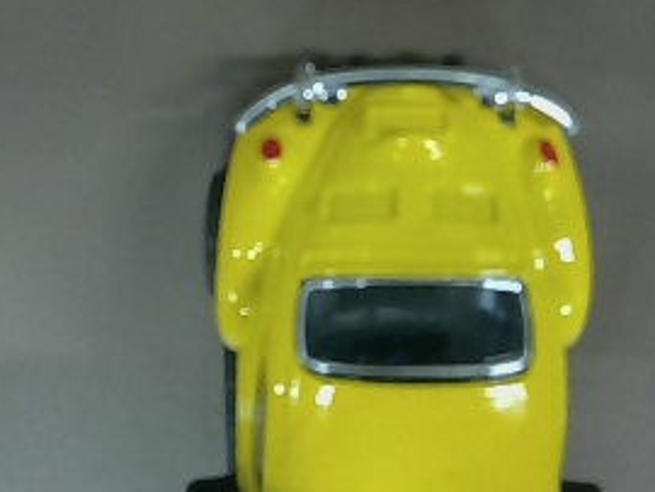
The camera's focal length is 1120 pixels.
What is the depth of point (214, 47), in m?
0.147
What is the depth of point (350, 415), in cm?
12.8
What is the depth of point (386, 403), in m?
0.128
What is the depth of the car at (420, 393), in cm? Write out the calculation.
Physical size ≈ 4.0 cm
Edges: (232, 398), (565, 390)
Size in pixels = √((565 - 232)² + (398 - 390)²) = 333 px
Depth = focal length · physical size / size in pixels = 1120 · 4.0 / 333 = 13.5 cm
